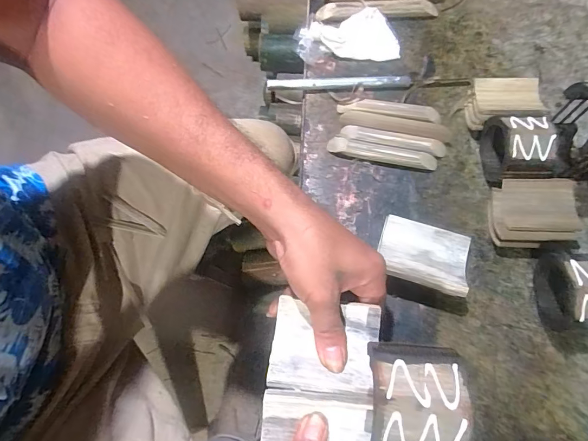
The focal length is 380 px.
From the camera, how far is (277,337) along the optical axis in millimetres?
305

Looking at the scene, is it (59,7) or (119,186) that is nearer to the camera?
(59,7)

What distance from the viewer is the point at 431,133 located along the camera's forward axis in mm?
415

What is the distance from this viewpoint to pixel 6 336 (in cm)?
28.8

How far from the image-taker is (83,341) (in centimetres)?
39.5

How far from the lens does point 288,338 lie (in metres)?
0.305

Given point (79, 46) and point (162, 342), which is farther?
point (162, 342)

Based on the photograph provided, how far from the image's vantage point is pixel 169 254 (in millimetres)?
492

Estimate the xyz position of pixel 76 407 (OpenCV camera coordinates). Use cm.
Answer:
(-21.5, 18.6, 39.1)

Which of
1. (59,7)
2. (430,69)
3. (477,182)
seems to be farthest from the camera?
(430,69)

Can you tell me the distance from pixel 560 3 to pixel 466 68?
0.179m

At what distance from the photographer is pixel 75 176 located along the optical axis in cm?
46.4

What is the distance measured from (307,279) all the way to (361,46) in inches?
12.79

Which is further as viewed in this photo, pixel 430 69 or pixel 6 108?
pixel 6 108

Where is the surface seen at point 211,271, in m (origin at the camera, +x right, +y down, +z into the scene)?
(-0.196, 0.122, 0.926)

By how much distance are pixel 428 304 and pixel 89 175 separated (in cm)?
41.3

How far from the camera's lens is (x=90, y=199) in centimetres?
45.8

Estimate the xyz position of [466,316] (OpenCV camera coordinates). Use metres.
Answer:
(0.169, 0.093, 0.359)

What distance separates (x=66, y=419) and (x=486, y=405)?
39.9 cm

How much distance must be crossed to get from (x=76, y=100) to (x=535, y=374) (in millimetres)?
451

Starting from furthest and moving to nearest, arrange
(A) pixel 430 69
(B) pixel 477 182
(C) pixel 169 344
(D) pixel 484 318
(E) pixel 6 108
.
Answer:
(E) pixel 6 108
(C) pixel 169 344
(A) pixel 430 69
(B) pixel 477 182
(D) pixel 484 318

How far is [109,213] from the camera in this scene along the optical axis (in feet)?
1.517

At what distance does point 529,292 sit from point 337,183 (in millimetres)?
225
